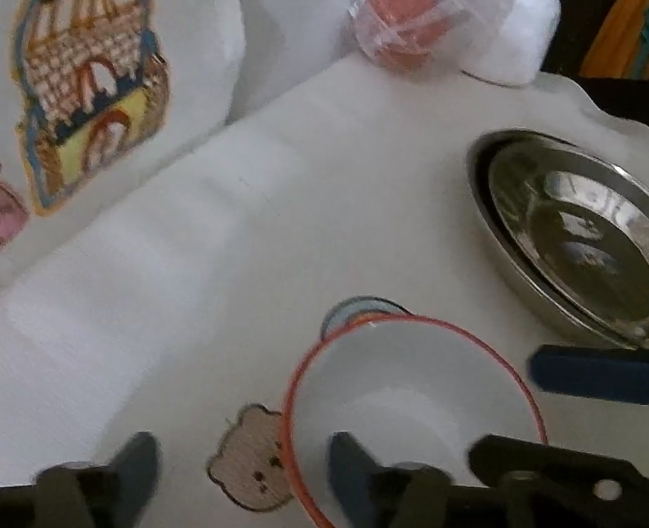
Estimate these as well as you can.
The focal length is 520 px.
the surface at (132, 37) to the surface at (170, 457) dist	17.2 cm
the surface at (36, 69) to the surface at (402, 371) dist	17.5 cm
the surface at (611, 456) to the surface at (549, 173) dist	17.2 cm
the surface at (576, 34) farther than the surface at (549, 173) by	37.7 cm
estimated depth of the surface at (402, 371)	18.3 cm
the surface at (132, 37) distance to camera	20.0 cm
